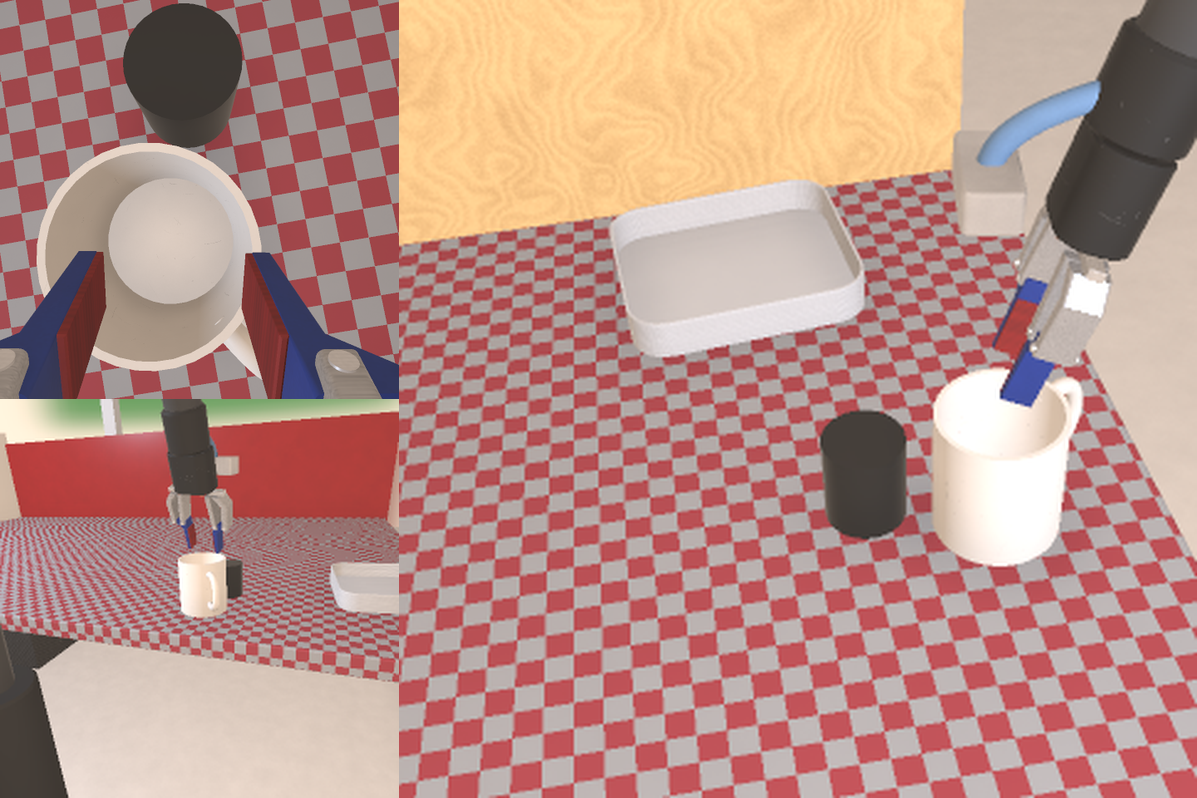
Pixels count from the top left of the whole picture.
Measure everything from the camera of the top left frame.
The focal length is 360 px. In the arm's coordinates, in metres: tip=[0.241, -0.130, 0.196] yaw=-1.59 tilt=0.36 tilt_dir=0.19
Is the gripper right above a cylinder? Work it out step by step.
Cylinder: pixel (184, 72)
Going straight down, the gripper lands at: (189, 249)
Offset right in the image ≈ 0.000 m
Offset up in the image ≈ 0.078 m
Image right, in the arm's axes = (cos(yaw), sin(yaw)) = (cos(-1.59), sin(-1.59)) = (-0.019, -1.000)
Image up, in the arm's axes = (-sin(yaw), cos(yaw)) = (1.000, -0.019)
Move = offset right · image right + offset up · image up = 0.000 · (-0.019, -1.000) + 0.078 · (1.000, -0.019) = (0.078, -0.001) m
New position = tip + move = (0.241, -0.130) + (0.078, -0.001) = (0.319, -0.131) m
Length of the move = √(0.078² + (-0.001)²) = 0.078 m
Lined up (within 0.02 m)? 0.078 ≥ 0.02, so no
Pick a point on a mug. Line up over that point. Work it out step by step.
Mug: pixel (156, 253)
Going straight down, the gripper lands at: (189, 249)
Offset right in the image ≈ -0.018 m
Offset up in the image ≈ -0.002 m
Image right, in the arm's axes = (cos(yaw), sin(yaw)) = (cos(-1.59), sin(-1.59)) = (-0.019, -1.000)
Image up, in the arm's axes = (-sin(yaw), cos(yaw)) = (1.000, -0.019)
Move = offset right · image right + offset up · image up = -0.018 · (-0.019, -1.000) + (-0.002) · (1.000, -0.019) = (-0.002, 0.018) m
New position = tip + move = (0.241, -0.130) + (-0.002, 0.018) = (0.239, -0.112) m
Length of the move = √((-0.002)² + 0.018²) = 0.018 m
Lined up already (within 0.02 m)? 0.018 < 0.02, so yes
